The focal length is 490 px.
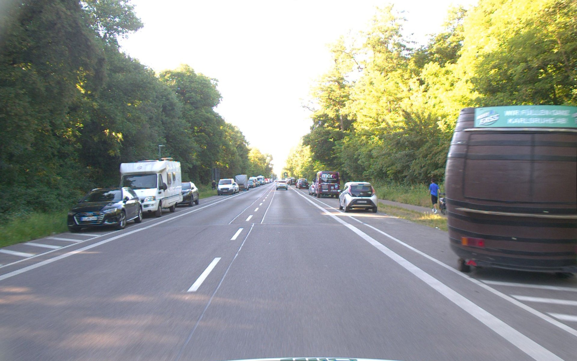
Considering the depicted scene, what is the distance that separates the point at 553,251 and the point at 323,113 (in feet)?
238

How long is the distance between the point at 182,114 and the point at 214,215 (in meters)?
51.3

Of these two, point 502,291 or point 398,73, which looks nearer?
point 502,291

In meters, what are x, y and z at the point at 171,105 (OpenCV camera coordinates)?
(-15.47, -8.77, 61.61)

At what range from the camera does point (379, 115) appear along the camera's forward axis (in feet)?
157

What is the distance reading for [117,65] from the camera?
103 ft

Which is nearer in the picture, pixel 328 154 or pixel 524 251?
pixel 524 251

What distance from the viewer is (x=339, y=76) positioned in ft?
238

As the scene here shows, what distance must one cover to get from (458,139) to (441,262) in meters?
2.35

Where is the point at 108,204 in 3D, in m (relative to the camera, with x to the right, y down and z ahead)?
(-6.46, 0.89, 17.00)

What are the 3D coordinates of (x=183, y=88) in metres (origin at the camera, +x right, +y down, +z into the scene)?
(-16.59, -12.80, 73.23)

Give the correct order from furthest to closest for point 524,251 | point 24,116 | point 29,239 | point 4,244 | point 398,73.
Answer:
point 398,73 → point 24,116 → point 29,239 → point 4,244 → point 524,251

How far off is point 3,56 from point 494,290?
17.4 meters

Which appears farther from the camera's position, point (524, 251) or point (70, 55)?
point (70, 55)

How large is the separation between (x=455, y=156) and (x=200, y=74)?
72709mm

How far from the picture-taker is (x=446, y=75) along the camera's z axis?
42494mm

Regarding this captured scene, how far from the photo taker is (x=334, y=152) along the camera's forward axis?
7888 cm

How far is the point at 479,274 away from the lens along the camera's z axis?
763 centimetres

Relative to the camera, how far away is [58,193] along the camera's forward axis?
2785 centimetres

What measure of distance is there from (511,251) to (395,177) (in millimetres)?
37603

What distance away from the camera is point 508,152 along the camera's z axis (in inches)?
292

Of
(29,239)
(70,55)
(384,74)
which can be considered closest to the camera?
(29,239)

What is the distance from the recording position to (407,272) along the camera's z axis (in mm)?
8220
